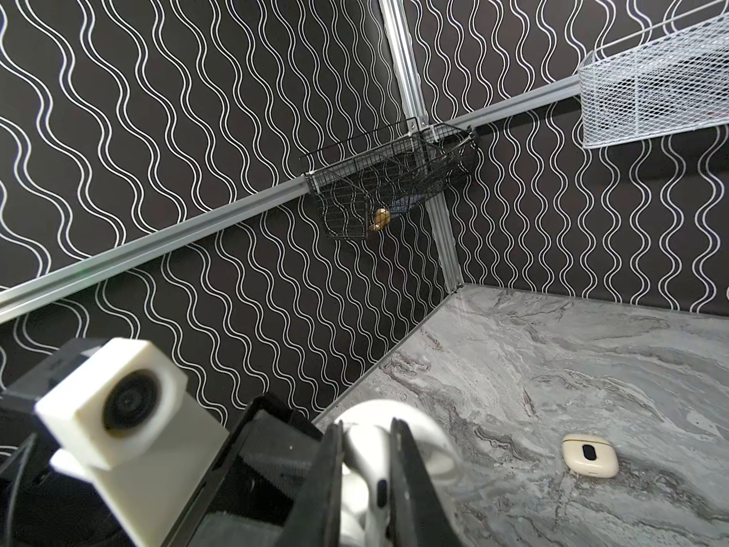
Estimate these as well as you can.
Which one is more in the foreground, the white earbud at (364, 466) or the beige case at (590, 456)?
the white earbud
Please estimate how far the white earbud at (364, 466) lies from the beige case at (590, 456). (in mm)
418 mm
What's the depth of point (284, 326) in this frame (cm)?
59.2 cm
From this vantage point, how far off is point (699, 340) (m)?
0.467 m
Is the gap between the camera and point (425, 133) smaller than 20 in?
no
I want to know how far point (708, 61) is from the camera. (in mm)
365 mm
